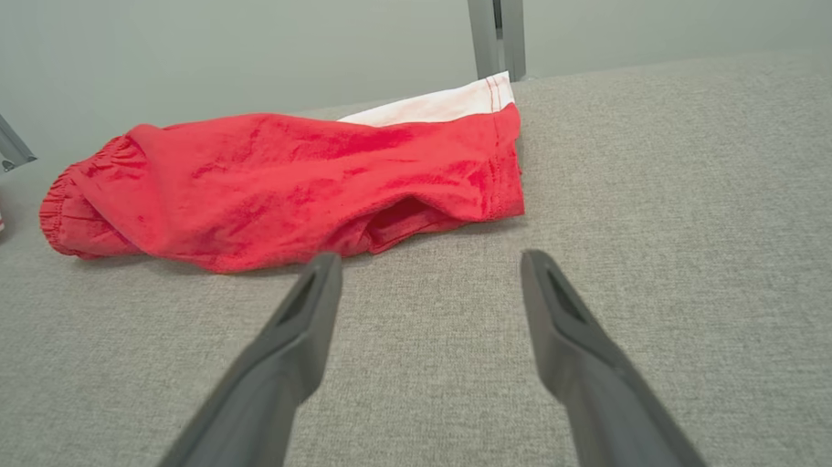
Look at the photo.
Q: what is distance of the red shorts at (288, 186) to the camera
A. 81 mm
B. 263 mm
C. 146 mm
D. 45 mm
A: B. 263 mm
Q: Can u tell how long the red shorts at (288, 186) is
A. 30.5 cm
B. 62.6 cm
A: A. 30.5 cm
